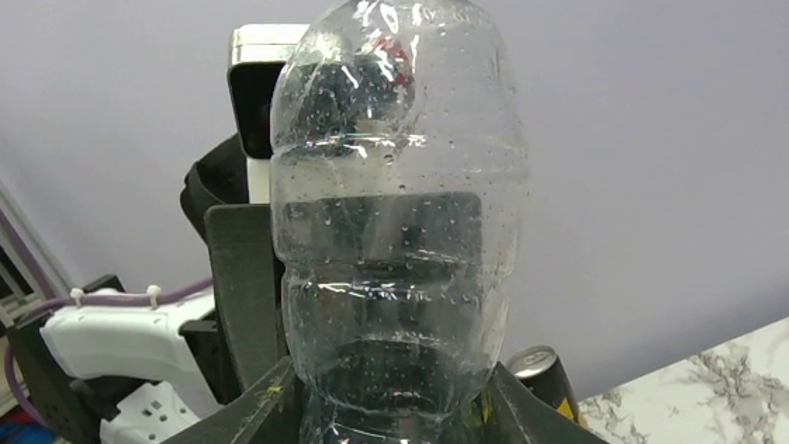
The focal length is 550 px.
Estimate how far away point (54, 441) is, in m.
2.276
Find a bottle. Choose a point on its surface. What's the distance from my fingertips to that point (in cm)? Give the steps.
Where the fingertips would meet: pixel (391, 369), depth: about 14.9 cm
Bottle: pixel (400, 160), depth: about 10.2 cm
Ahead = object depth - fingertip depth = 10.2 - 14.9 = -4.7 cm
Right of the fingertips: about 0.3 cm
Down from the fingertips: about -4.5 cm
Straight-line distance = sqrt(ahead^2 + right^2 + down^2) = sqrt((-4.7)^2 + 0.3^2 + (-4.5)^2) = 6.5 cm
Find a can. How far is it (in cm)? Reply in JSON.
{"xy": [537, 367], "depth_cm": 53.4}
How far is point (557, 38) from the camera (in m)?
0.600
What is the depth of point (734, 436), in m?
0.540
